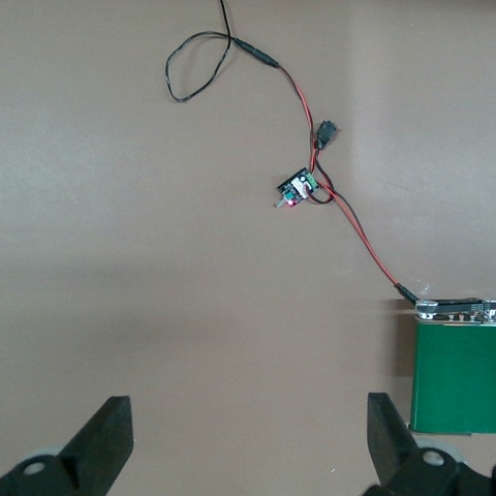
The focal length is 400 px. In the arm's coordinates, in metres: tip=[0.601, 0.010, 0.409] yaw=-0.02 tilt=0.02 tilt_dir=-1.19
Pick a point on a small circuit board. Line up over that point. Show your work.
Small circuit board: pixel (296, 190)
Where the gripper would land: (268, 265)
Error right in the image ≈ 0.040 m
Error up in the image ≈ 0.107 m
Image right, in the arm's axes = (cos(yaw), sin(yaw)) = (cos(-0.02), sin(-0.02)) = (1.000, -0.020)
Image up, in the arm's axes = (-sin(yaw), cos(yaw)) = (0.020, 1.000)
Move = error right × image right + error up × image up = 0.040 × (1.000, -0.020) + 0.107 × (0.020, 1.000) = (0.042, 0.106) m
Target = tip + move = (0.601, 0.010) + (0.042, 0.106) = (0.643, 0.116) m
Length of the move = √(0.042² + 0.106²) = 0.114 m
Lined up to begin with (within 0.02 m)? 0.114 ≥ 0.02, so no
